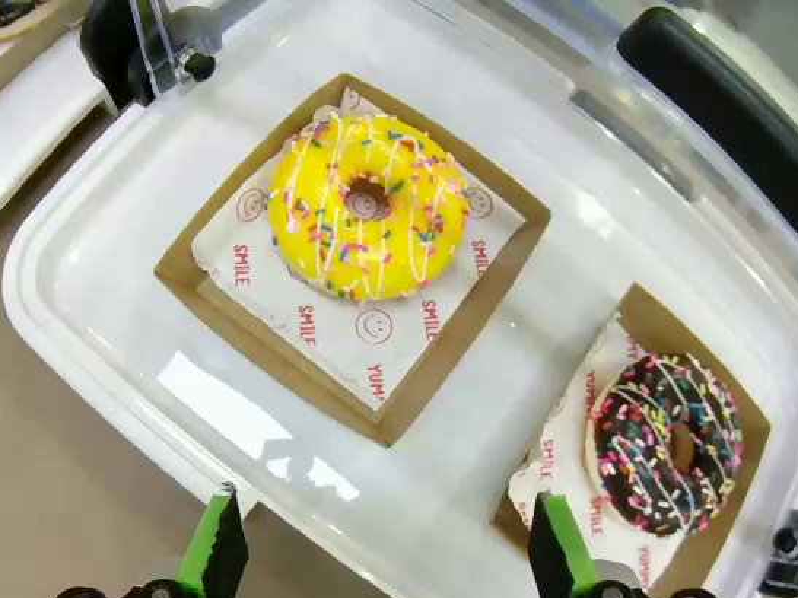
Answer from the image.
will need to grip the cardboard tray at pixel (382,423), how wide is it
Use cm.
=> 13.6 cm
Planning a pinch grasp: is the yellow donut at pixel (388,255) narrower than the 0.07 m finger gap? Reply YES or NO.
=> NO
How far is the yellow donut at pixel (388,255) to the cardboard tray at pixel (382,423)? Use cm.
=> 7.5 cm
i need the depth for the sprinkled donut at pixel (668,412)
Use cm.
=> 22.8 cm
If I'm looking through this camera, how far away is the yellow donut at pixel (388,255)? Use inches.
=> 9.0 in
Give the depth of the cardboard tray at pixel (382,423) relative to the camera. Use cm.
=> 23.8 cm
